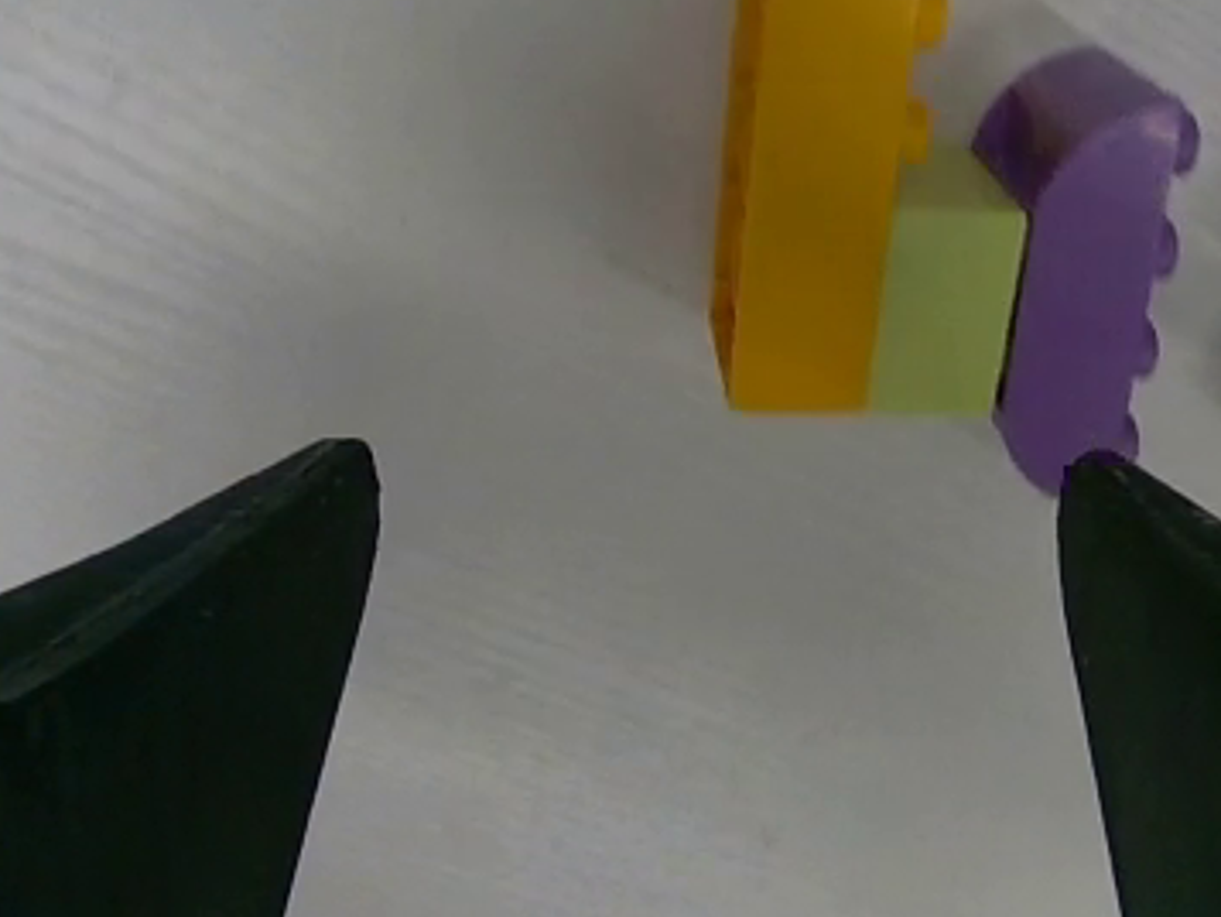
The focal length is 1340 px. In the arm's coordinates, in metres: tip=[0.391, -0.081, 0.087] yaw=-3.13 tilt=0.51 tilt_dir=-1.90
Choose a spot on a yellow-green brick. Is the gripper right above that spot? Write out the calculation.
Yellow-green brick: at (955, 224)
Spot straight below the gripper: (645, 268)
Offset right in the picture ≈ 0.038 m
Offset up in the picture ≈ 0.016 m
Picture right, in the arm's axes = (cos(yaw), sin(yaw)) = (cos(-3.13), sin(-3.13)) = (-1.000, -0.012)
Picture up, in the arm's axes = (-sin(yaw), cos(yaw)) = (0.012, -1.000)
Move = offset right · picture right + offset up · picture up = 0.038 · (-1.000, -0.012) + 0.016 · (0.012, -1.000) = (-0.038, -0.016) m
Target = tip + move = (0.391, -0.081) + (-0.038, -0.016) = (0.353, -0.097) m
Length of the move = √((-0.038)² + (-0.016)²) = 0.041 m
Lined up (within 0.02 m)? 0.041 ≥ 0.02, so no
